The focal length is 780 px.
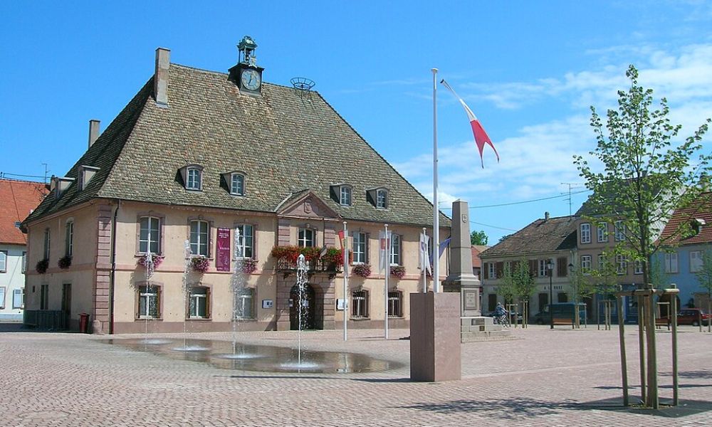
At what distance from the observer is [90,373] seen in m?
15.5

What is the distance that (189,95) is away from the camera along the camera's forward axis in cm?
4178

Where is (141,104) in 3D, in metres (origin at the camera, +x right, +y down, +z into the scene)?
(-11.09, -5.65, 40.03)

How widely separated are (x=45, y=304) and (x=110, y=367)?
2796cm

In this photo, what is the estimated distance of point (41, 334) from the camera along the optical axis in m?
32.7

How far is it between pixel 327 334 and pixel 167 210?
9.48m

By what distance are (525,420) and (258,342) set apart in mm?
18899

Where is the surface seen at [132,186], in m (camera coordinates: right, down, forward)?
(-10.29, -1.26, 35.62)

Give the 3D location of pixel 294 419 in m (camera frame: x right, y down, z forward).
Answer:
(-0.80, 2.68, 10.07)

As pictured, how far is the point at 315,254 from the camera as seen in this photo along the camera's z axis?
39.9 m

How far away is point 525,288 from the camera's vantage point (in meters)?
66.0

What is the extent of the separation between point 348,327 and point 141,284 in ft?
37.7

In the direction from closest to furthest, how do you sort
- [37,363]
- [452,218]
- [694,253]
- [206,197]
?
[37,363]
[452,218]
[206,197]
[694,253]

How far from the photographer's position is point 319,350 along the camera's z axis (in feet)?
77.7

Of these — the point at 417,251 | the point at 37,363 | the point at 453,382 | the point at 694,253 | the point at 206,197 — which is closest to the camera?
the point at 453,382

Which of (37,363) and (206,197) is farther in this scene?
(206,197)

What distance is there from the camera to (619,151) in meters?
11.8

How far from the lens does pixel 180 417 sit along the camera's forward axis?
10.1 m

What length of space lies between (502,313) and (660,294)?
30.1 m

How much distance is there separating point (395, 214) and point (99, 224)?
16672 mm

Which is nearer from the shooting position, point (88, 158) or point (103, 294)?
point (103, 294)

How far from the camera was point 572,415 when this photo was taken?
1045cm

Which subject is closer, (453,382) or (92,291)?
(453,382)
